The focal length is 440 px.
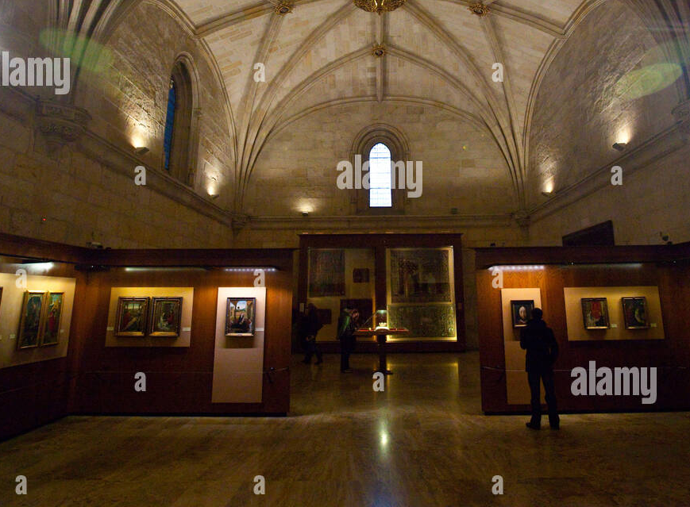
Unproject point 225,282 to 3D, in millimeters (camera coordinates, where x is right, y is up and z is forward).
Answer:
(-1889, -423, 7321)

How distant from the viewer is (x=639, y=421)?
20.6ft

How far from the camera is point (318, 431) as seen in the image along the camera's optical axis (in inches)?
247

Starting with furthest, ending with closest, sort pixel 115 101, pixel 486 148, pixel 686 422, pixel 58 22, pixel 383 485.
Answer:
1. pixel 486 148
2. pixel 115 101
3. pixel 58 22
4. pixel 686 422
5. pixel 383 485

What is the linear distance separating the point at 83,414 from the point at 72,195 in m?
3.76

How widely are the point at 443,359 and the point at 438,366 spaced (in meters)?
1.58

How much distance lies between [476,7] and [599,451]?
12018mm

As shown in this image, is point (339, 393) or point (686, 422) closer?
point (686, 422)

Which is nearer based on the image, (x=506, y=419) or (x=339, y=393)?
(x=506, y=419)

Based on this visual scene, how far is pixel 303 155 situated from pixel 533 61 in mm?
9332

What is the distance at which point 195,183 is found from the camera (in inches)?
546

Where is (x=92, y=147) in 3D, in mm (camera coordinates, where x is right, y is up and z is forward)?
(-4865, 2098, 8764)

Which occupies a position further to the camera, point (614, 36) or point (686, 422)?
point (614, 36)

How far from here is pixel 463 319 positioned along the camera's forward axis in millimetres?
14873

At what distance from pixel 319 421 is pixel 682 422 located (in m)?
5.24

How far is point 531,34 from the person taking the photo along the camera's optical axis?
1266 cm

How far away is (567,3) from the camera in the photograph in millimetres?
10922

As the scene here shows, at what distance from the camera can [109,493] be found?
447 centimetres

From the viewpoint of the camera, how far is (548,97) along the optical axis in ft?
44.5

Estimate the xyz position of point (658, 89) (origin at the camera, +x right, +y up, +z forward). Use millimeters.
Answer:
(6373, 3336, 8096)

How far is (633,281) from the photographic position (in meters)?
6.97

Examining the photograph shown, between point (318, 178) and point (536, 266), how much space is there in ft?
39.3

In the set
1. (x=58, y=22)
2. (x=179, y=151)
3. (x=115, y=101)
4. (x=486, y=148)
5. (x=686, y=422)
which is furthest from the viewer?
(x=486, y=148)
